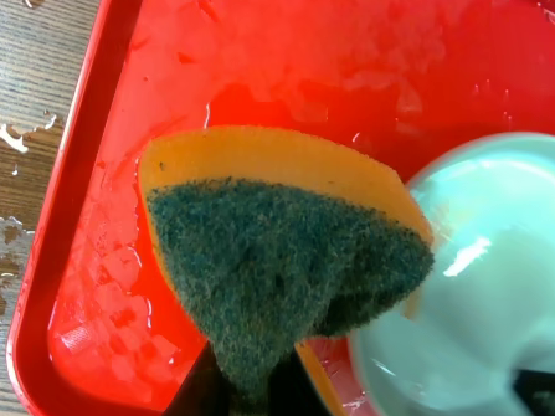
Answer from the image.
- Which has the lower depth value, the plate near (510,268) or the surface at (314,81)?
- The surface at (314,81), I think.
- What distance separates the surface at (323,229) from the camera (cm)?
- It's roughly 7.5 centimeters from the lens.
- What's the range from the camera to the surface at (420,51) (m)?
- 0.216 meters or so.
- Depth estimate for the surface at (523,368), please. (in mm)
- 255 millimeters.
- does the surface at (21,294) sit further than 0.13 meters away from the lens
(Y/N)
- Y
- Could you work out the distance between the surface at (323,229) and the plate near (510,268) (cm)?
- I get 21.4 centimeters.
